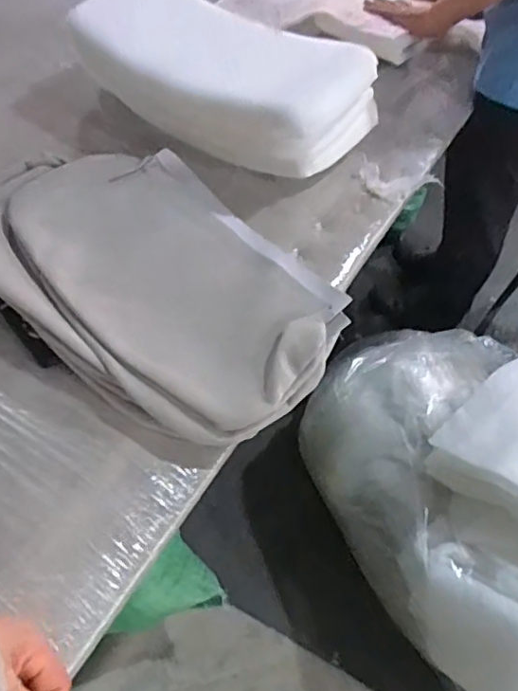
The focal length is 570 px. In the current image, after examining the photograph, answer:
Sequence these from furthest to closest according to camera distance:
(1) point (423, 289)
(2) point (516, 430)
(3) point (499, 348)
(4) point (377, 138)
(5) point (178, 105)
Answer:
(1) point (423, 289) → (3) point (499, 348) → (2) point (516, 430) → (4) point (377, 138) → (5) point (178, 105)

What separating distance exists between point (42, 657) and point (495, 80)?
1098 millimetres

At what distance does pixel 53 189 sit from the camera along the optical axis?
0.75 meters

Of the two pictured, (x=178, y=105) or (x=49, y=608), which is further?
(x=178, y=105)

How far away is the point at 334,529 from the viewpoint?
1338 mm

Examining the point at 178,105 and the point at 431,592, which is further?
the point at 431,592

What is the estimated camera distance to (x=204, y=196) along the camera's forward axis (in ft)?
2.57

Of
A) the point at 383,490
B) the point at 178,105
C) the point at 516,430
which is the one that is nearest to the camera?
the point at 178,105

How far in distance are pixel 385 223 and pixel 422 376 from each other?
388 millimetres

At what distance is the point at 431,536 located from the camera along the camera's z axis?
105.3 centimetres

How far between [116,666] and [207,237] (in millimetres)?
915

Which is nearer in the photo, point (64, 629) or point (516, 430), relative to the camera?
point (64, 629)

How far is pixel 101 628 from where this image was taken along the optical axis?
0.53 metres

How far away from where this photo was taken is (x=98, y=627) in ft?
1.73

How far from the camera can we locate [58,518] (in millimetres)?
561

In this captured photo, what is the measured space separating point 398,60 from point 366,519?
0.89 metres

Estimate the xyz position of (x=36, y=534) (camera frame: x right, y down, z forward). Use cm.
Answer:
(-21.5, 18.2, 55.0)

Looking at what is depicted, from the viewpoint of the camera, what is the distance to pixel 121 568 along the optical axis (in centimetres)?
55.9

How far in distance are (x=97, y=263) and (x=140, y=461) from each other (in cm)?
25.5

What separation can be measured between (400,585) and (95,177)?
3.042 ft

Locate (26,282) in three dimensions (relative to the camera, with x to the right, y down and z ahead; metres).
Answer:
(-0.282, -0.076, 0.681)

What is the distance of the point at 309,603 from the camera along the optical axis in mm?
1259

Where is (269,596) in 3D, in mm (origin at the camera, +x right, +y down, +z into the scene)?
(23, 557, 1272)
